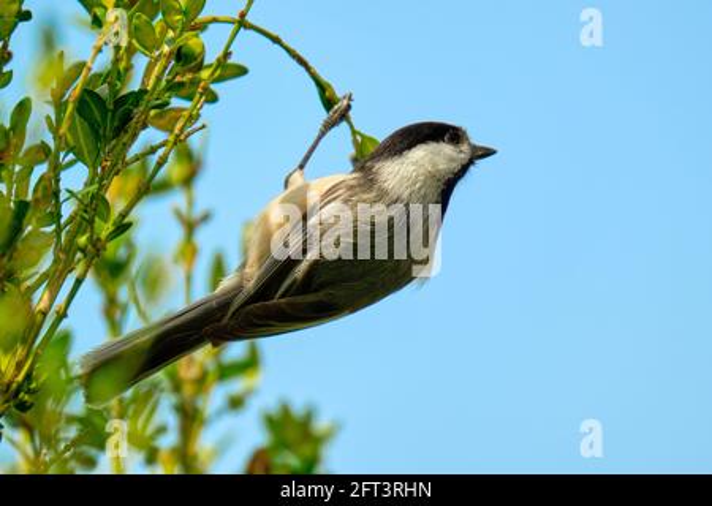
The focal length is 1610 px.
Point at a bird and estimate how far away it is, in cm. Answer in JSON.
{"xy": [296, 261], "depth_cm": 40.8}
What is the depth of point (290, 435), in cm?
31.0
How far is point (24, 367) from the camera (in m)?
0.231
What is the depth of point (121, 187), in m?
0.300
